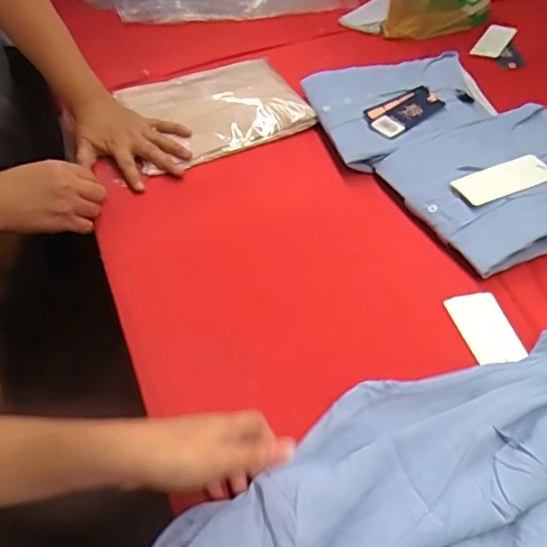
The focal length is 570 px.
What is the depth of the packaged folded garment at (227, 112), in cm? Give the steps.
Opposite edges: (113, 93), (317, 122)
Physical span ≈ 30.9 cm
Span in the image = √((317 − 113)² + (122 − 93)²) = 206 px
Depth = focal length × physical span ÷ span in the image = 570 × 30.9 ÷ 206 = 85.5 cm
